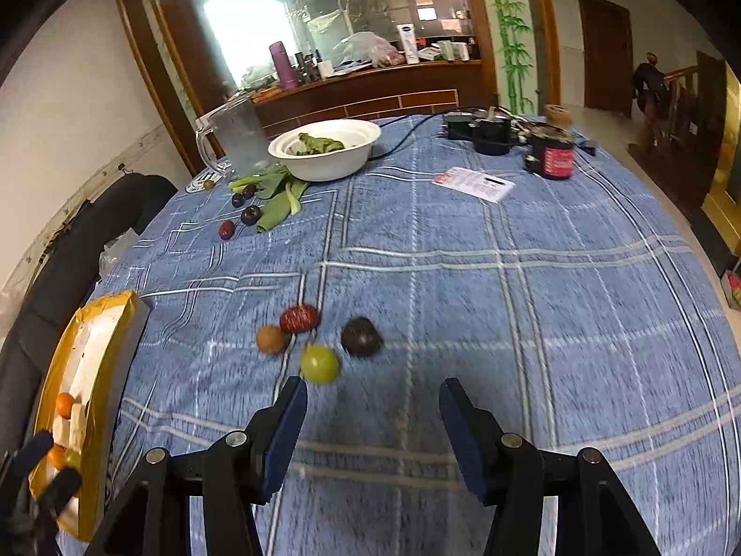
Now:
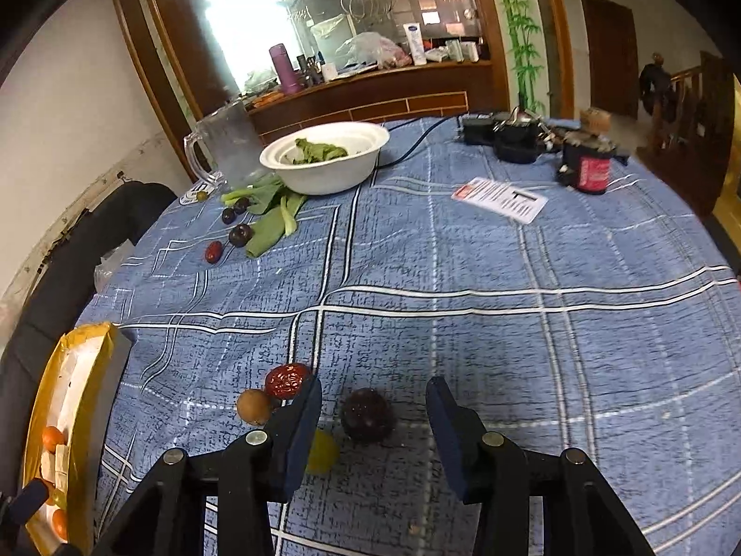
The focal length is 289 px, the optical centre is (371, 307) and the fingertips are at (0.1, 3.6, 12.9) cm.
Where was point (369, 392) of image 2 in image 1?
[363, 320]
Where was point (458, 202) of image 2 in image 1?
[437, 186]
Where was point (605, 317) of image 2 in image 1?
[556, 271]
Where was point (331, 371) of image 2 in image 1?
[332, 311]
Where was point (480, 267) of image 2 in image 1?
[450, 234]
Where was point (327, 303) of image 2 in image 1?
[330, 260]
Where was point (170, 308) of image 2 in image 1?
[187, 277]
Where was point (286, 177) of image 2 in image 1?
[291, 166]
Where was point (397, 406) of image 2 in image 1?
[384, 331]
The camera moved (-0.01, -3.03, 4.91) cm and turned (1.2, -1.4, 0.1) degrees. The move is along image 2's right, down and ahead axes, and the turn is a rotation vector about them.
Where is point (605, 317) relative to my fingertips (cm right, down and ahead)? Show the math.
In image 1: (556, 271)
Lens distortion: too large to triangulate
Depth ≈ 13.7 cm
Right of the camera ≈ 14.6 cm
Down from the camera ≈ 0.6 cm
From the fingertips = (right, down, depth) − fingertips = (14.6, 0.6, 13.7) − (0.1, 3.6, 12.9) = (14.5, -3.0, 0.8) cm
Would the fingertips close on that exact spot? no
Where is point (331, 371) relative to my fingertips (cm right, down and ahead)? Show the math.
In image 1: (332, 311)
Lens distortion: small
Without the rotation = (332, 311) rotated by (-1.2, 1.4, -0.1) degrees = (339, 317)
Shift in y = 317 − 371 = -54 px
Pixels from centre = 317 − 307 = 10 px
Depth = (focal length × move down − pixels from centre × move ahead) / shift = (289 × (-3.03) − 10 × 4.91) / (-54) = (-875.67 − 49.1) / (-54) = -924.77 / (-54) = 17.1 cm
Right of the camera = (x − centre x) × depth / focal length = (331 − 371) × 17.1 / 289 = -2.4 cm
Down from the camera = (y − centre y) × depth / focal length = (371 − 307) × 17.1 / 289 = 3.8 cm
From the fingertips = (right, down, depth) − fingertips = (-2.4, 3.8, 17.1) − (0.1, 3.6, 12.9) = (-2.5, 0.2, 4.2) cm
Would the fingertips close on that exact spot? no
